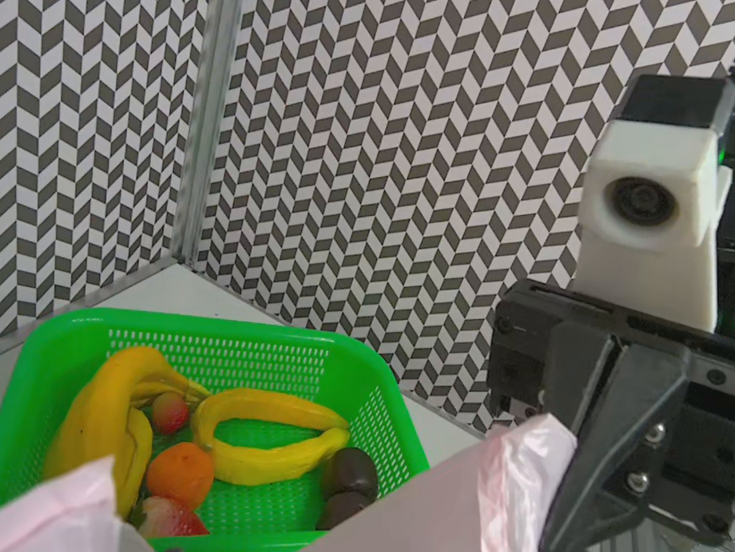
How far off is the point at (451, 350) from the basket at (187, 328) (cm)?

Best guess: 38.8 cm.

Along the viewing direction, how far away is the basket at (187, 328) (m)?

0.581 m or so.

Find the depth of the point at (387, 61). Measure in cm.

Close to 68.0 cm.

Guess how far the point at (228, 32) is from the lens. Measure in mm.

The point at (228, 32) sits about 731 mm away.

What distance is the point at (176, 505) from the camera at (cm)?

I'd say 46.6 cm.

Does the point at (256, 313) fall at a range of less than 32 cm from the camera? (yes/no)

No

